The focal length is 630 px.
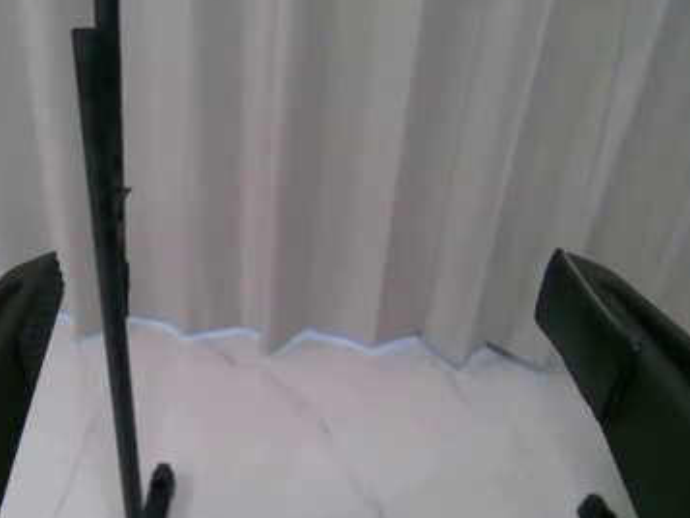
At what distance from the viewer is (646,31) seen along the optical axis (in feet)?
3.820

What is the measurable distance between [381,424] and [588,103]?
704mm

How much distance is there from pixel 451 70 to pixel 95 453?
37.11 inches

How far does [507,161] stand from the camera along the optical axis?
1.241 meters

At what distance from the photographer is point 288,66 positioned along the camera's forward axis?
1148 mm

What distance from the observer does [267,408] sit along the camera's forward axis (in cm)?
121.9

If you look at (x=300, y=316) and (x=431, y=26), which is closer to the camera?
(x=431, y=26)

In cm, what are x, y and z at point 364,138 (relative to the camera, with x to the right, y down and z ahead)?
(3.3, -23.3, 125.2)

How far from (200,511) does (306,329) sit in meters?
0.545

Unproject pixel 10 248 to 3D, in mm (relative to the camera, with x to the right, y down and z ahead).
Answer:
(-730, -25, 1289)

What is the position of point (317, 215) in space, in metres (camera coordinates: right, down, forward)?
(-0.060, -0.090, 1.329)

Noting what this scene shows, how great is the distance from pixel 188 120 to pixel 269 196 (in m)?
0.215

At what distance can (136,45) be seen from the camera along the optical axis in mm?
1125

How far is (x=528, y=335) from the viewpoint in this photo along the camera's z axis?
56.09 inches

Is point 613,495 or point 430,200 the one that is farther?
point 430,200

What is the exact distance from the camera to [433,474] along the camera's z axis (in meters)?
1.134

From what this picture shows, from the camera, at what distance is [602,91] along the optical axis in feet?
3.976

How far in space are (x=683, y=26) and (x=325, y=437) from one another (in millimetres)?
952

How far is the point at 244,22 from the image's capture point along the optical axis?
1.133 meters

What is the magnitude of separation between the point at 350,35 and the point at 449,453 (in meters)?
0.785
